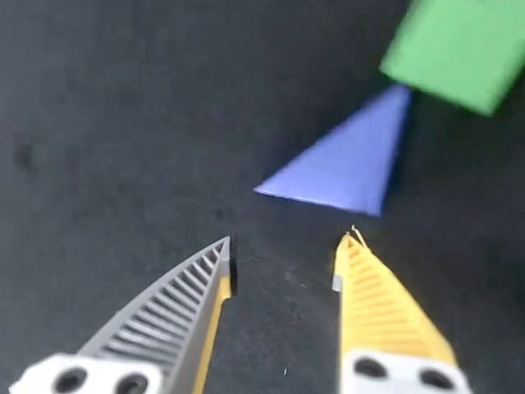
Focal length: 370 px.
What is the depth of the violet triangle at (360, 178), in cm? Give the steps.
True span ≈ 3.5 cm
Edges: (327, 134), (381, 206)
Span in pixels = √((381 − 327)² + (206 − 134)²) = 90 px
Depth = focal length × true span ÷ span in pixels = 370 × 3.5 ÷ 90 = 14.4 cm
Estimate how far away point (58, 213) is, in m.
0.21
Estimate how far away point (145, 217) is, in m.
0.19
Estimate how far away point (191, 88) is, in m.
0.17
